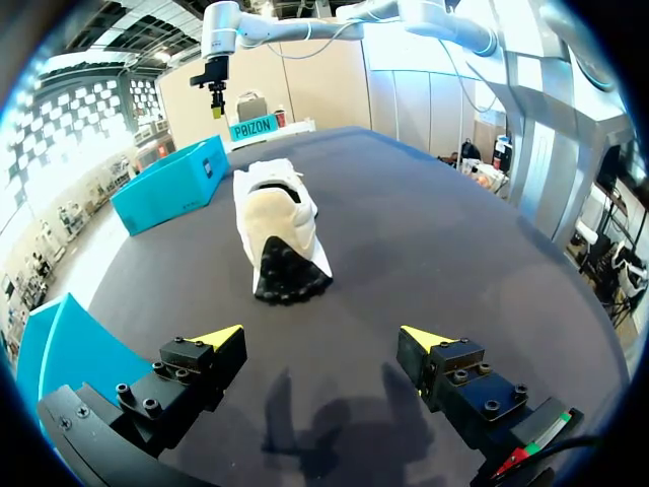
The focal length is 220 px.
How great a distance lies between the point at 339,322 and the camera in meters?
0.21

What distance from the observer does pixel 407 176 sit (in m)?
0.44

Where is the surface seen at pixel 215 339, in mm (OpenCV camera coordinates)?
(-50, 42, 84)

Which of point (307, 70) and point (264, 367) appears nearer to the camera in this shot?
point (264, 367)

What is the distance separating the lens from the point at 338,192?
417 millimetres

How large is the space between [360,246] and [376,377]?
0.17m

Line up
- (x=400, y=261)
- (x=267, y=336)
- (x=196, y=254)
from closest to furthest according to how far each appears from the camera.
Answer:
(x=267, y=336) → (x=400, y=261) → (x=196, y=254)

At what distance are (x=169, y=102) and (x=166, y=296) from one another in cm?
285.9

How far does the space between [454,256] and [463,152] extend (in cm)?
252.7

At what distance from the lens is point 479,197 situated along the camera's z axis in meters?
0.35

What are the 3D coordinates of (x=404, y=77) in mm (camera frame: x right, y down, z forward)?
(892, -1877, 1670)

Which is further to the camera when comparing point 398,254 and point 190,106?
point 190,106

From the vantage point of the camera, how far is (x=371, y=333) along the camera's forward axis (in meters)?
0.19

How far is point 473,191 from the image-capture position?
36.7 centimetres

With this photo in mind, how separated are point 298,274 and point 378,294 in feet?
0.29

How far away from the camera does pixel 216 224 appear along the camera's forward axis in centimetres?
39.4

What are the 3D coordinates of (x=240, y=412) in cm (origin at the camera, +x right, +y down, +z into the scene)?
(-7.3, 14.7, 14.0)

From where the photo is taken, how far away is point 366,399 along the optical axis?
0.14 metres

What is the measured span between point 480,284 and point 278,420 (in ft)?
0.85

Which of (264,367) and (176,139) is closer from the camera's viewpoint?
(264,367)

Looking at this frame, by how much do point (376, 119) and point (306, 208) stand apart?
2.29 m

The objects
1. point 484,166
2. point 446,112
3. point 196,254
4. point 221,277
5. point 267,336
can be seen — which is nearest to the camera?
point 267,336

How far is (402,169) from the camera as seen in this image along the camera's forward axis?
475mm
